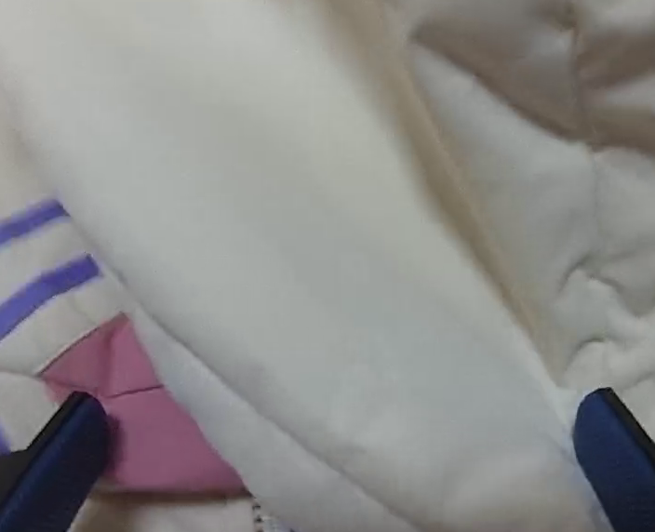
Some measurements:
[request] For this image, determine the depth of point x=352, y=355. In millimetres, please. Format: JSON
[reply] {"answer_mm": 101}
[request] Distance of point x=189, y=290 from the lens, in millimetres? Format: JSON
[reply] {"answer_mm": 101}
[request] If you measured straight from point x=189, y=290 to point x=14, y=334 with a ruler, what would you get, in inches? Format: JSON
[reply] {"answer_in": 2.0}
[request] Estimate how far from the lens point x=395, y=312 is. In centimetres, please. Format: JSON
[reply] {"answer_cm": 10.5}
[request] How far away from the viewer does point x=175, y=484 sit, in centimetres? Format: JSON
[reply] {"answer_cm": 11.0}
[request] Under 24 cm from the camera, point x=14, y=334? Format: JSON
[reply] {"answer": true}
